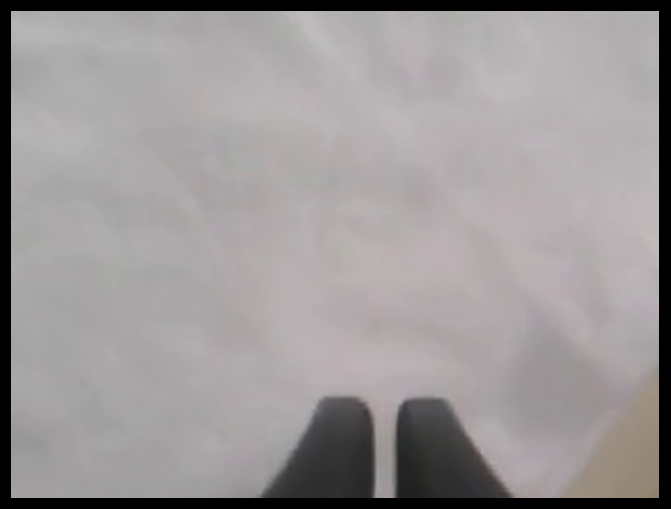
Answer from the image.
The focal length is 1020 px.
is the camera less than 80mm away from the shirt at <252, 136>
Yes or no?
No.

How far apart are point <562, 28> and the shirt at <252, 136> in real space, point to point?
69mm.

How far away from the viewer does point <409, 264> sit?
200mm.

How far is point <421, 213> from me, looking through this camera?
198mm.

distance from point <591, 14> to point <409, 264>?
62mm.

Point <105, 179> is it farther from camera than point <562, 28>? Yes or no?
No.

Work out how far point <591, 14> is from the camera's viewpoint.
203mm.

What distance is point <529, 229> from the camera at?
212mm.

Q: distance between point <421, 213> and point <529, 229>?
28mm.

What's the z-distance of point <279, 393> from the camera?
194mm.

